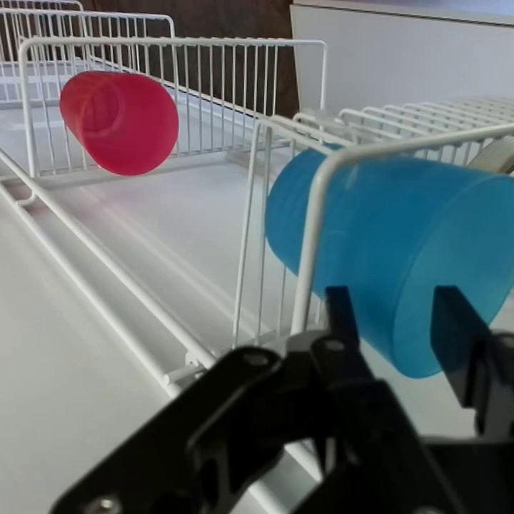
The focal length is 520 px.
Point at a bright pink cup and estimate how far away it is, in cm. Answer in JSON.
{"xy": [117, 108], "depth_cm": 42.0}
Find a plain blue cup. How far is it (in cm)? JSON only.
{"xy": [425, 218], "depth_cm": 17.6}
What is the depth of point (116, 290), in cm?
34.5
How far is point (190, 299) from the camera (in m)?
0.346
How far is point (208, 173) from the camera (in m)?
0.554
